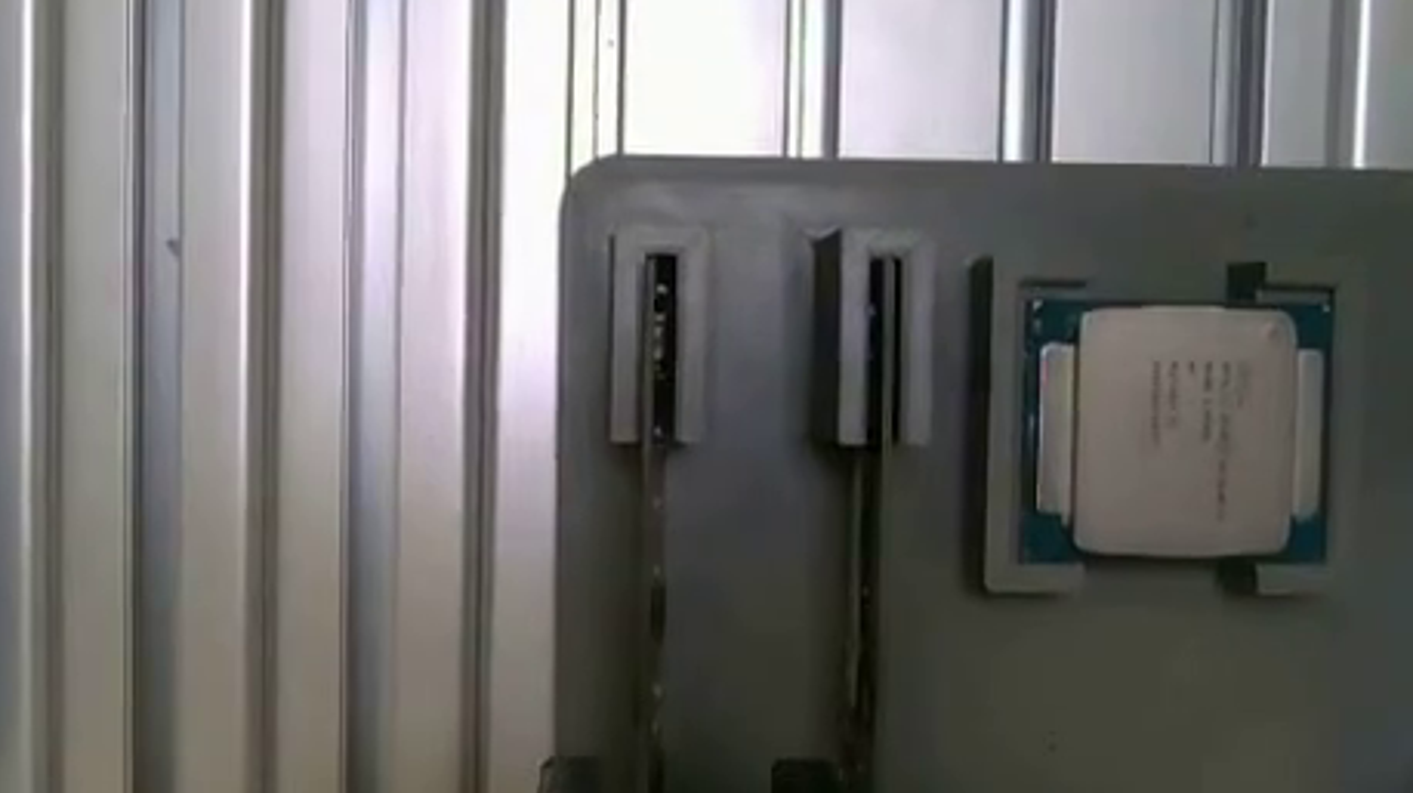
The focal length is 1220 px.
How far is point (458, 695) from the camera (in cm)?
22.8
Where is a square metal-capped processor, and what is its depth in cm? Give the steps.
Location: (1186, 439)
Opposite edges: (1184, 307), (1184, 556)
Size in pixels = 556 − 307 = 249 px
Real size ≈ 4.2 cm
Depth = focal length × real size / size in pixels = 1220 × 4.2 / 249 = 20.6 cm
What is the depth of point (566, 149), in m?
0.224
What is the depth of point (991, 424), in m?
0.208
